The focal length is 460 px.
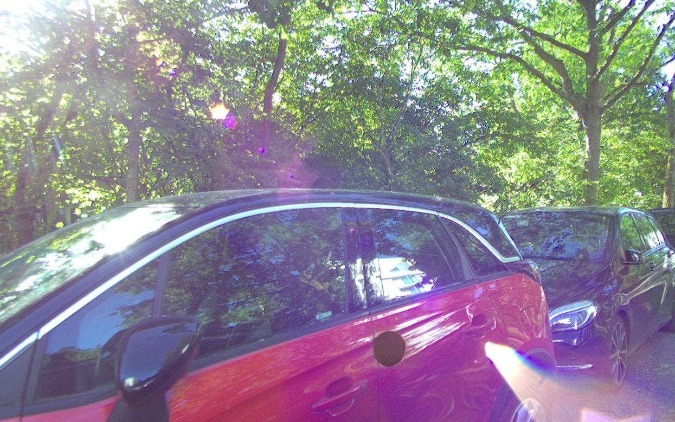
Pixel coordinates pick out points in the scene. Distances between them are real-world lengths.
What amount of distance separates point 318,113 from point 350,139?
4.87ft

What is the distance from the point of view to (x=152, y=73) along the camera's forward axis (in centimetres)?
452

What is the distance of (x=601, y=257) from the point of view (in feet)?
14.2

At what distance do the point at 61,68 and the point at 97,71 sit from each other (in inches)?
23.2

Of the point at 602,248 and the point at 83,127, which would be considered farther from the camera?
the point at 83,127

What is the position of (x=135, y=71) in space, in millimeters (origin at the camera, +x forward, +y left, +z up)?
(4532, 2038, 1351)

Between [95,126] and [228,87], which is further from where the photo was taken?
[95,126]

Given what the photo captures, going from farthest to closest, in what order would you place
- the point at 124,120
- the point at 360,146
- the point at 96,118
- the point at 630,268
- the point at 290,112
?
the point at 360,146
the point at 290,112
the point at 96,118
the point at 124,120
the point at 630,268

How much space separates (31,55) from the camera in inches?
141

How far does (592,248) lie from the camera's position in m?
4.57

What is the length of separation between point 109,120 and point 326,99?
429 cm

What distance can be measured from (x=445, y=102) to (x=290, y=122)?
3.56 m

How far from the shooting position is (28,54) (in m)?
3.55

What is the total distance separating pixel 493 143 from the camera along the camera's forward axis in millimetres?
10821

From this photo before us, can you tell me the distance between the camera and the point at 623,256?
4.39 m

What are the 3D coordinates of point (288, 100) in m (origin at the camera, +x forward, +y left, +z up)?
(10.44, 1.12, 2.45)

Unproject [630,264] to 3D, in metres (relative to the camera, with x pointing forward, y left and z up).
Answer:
(4.43, -2.74, -0.48)

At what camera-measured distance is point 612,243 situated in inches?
178

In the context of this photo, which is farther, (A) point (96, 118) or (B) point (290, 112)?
(B) point (290, 112)

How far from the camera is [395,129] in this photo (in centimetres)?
1023

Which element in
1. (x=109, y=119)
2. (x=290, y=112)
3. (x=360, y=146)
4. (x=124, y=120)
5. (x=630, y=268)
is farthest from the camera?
(x=360, y=146)

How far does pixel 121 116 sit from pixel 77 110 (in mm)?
4088

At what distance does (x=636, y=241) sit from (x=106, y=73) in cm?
574
